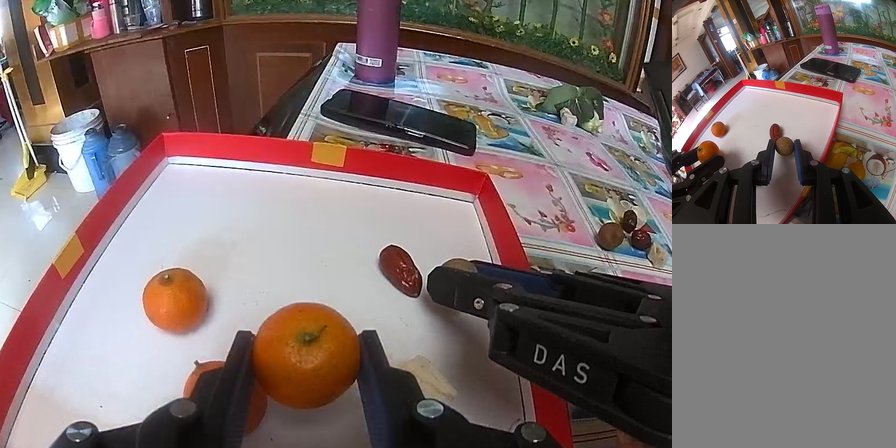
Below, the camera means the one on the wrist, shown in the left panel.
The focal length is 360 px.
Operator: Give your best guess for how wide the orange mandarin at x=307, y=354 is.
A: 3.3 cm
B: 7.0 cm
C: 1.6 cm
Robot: A
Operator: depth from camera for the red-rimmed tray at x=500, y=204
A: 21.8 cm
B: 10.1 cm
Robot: A
